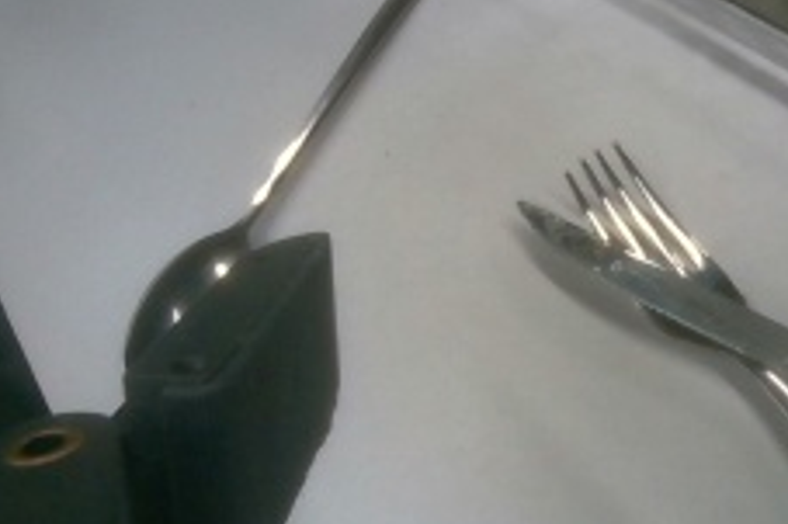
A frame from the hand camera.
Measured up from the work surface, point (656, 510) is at 0 mm.
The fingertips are 85 mm off the work surface.
